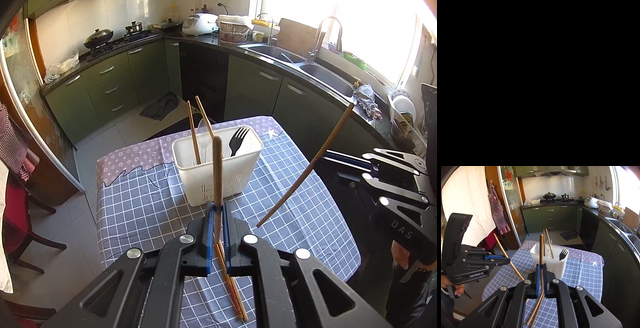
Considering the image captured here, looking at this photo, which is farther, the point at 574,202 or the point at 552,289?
the point at 574,202

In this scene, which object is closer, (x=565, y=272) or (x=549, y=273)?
(x=549, y=273)

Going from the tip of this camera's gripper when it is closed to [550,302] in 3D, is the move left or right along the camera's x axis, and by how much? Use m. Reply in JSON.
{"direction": "right", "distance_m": 0.046}

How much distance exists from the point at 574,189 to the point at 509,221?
6.352ft

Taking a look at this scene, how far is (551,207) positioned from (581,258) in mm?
1449

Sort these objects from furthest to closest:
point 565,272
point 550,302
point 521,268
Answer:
point 521,268 → point 565,272 → point 550,302

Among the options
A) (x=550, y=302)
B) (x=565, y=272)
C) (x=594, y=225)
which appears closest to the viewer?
(x=550, y=302)

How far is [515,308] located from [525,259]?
449 mm

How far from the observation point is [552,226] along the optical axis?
6.048ft

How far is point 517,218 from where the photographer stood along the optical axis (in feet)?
4.75

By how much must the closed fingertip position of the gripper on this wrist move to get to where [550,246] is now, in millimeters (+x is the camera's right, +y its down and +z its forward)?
(39, -45, 168)

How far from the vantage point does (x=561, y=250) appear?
29.4 cm

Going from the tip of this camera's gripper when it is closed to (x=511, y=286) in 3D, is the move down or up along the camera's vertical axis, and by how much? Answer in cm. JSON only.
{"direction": "down", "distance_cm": 16.5}

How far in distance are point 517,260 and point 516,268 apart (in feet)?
0.20

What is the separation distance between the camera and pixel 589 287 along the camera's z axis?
27.9cm

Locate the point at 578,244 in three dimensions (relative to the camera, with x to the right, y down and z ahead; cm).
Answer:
(83.0, -7.9, 152.2)

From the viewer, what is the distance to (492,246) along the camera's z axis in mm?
1239

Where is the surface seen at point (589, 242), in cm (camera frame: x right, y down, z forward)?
(87.0, -9.6, 112.9)

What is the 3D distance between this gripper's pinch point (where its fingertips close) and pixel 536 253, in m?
0.21

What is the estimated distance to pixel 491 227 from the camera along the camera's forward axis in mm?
1058

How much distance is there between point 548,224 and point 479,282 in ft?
6.83

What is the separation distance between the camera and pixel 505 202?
954 millimetres

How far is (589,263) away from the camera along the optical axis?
0.38m

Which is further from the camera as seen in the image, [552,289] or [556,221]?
[556,221]

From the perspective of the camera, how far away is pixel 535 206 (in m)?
1.52

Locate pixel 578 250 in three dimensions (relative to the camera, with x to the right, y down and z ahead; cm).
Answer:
(25.7, 1.6, 47.0)

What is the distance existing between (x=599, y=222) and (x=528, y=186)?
1.93 m
